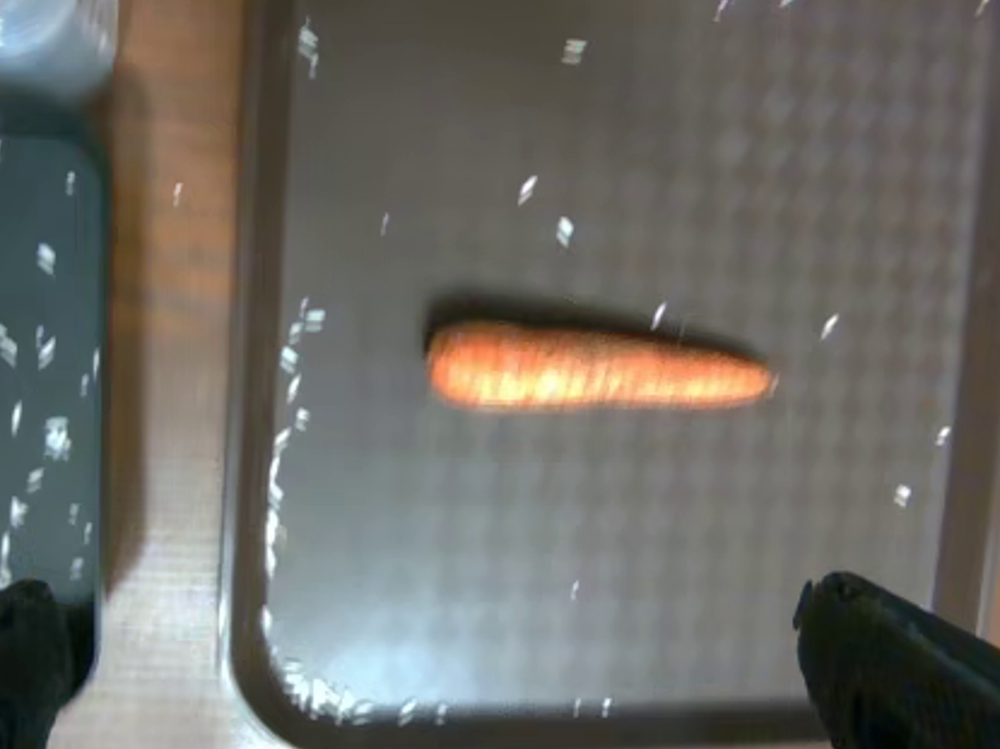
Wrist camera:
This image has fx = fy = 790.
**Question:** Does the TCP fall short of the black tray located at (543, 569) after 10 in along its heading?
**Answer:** No

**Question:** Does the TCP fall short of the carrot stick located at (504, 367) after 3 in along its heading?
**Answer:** Yes

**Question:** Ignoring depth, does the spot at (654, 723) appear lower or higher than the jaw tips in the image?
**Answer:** Lower

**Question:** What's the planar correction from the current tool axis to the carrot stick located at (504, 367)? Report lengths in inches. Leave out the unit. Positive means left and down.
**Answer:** (-1.0, 2.1)

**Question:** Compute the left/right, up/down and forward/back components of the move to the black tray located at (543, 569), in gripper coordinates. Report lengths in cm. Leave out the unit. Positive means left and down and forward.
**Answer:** (-4.4, 13.2, 15.4)

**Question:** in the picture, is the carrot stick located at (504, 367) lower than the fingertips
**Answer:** No

